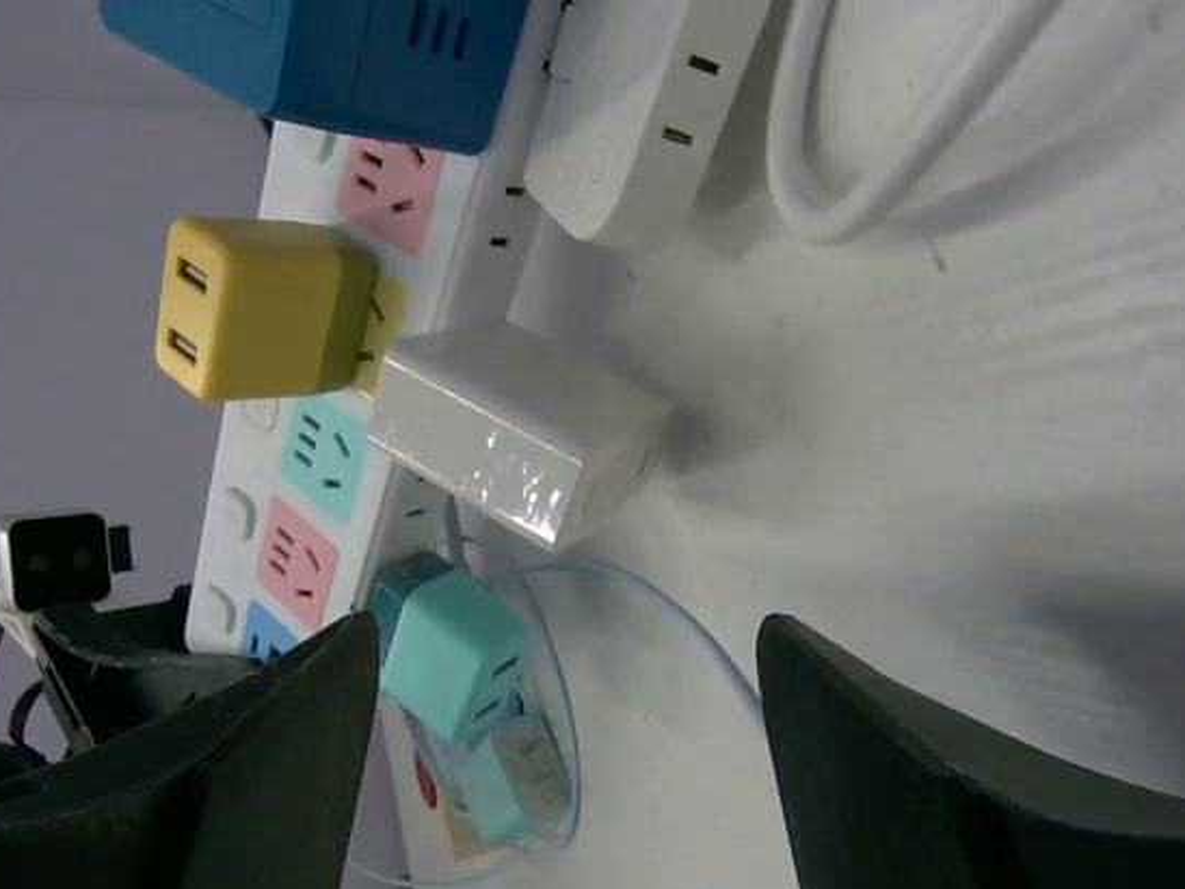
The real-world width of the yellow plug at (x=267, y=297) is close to 0.048 m.
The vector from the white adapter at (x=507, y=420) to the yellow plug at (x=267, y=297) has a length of 0.067 m.
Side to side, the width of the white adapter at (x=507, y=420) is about 0.065 m.
